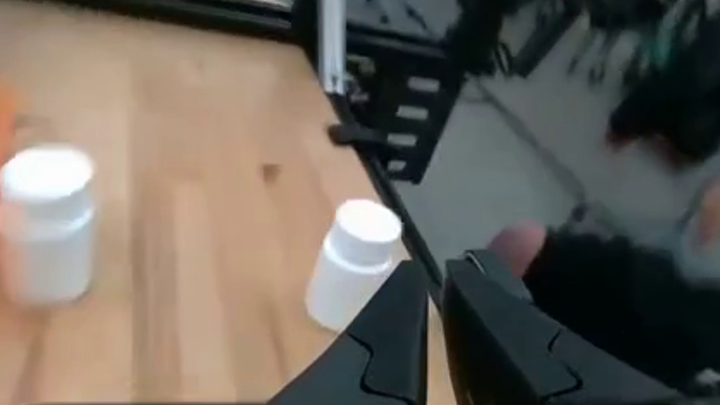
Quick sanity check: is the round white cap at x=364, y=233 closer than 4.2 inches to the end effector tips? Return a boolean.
False

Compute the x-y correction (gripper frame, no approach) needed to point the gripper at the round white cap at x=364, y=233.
0.7 inches left / 2.8 inches down

